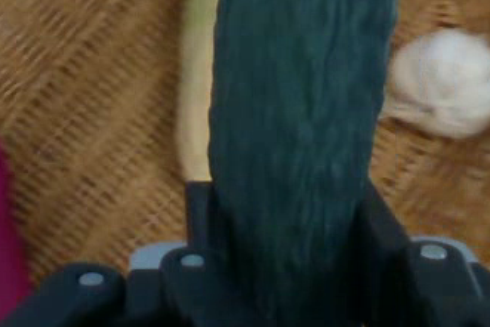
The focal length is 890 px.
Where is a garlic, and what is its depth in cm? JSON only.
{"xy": [446, 83], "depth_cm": 38.8}
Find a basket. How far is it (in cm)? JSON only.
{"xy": [61, 27], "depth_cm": 45.2}
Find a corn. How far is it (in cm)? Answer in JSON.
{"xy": [202, 43], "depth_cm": 39.8}
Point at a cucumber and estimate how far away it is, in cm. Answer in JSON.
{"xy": [313, 55], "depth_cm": 15.3}
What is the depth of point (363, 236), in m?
0.164
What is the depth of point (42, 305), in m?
0.136
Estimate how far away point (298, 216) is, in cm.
16.1
